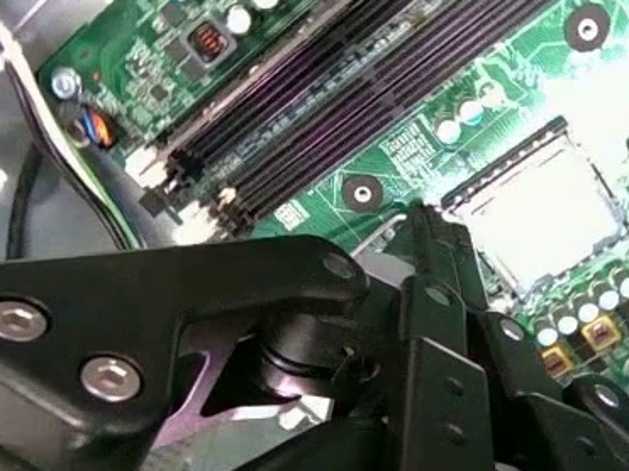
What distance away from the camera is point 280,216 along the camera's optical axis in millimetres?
203

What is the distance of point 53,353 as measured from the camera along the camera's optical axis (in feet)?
0.238

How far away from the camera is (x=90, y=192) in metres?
0.200

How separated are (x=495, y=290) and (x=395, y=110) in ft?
0.215

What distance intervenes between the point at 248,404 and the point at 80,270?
0.037 metres

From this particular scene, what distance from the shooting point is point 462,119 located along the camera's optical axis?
18.5cm

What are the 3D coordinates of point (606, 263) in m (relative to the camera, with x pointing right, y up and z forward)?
(0.090, -0.008, 0.200)

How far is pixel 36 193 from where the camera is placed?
0.216 m

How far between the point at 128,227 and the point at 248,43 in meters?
0.065

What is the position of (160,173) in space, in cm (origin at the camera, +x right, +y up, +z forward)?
(-4.0, 1.6, 18.1)

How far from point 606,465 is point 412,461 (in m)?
0.033

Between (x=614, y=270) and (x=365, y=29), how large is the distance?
105 millimetres

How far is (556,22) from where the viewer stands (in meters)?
0.174

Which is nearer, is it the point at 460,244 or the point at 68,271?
the point at 68,271

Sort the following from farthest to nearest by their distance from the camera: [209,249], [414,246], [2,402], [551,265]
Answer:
[551,265], [414,246], [209,249], [2,402]

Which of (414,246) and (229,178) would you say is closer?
(414,246)

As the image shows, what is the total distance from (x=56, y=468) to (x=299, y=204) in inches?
5.38

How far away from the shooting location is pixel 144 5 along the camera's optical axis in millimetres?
182

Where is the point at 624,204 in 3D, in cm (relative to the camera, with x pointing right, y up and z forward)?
(9.2, 1.0, 19.3)

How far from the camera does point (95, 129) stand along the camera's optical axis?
0.181 metres

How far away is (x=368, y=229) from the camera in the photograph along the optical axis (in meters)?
0.202

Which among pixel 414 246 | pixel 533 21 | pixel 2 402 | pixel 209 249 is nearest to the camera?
pixel 2 402

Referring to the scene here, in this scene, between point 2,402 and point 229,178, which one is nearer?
point 2,402
